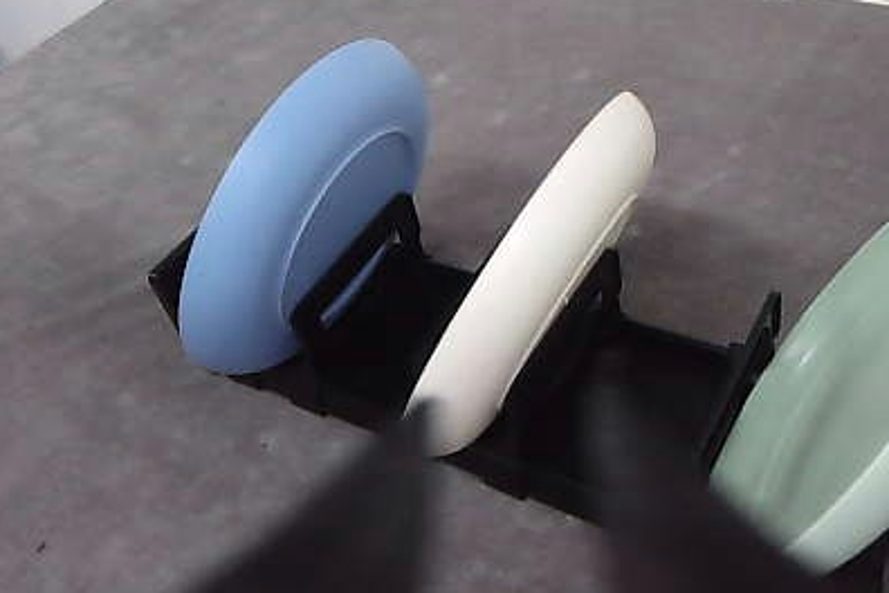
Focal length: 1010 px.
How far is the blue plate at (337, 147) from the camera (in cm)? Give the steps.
Real span ≈ 18.6 cm
Edge pixels: (189, 356), (406, 59)
Span in pixels = √((406 − 189)² + (356 − 59)²) = 368 px
Depth = focal length × real span ÷ span in pixels = 1010 × 18.6 ÷ 368 = 51.0 cm
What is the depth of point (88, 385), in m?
0.622
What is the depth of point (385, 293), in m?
0.607
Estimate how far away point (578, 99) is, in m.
0.752
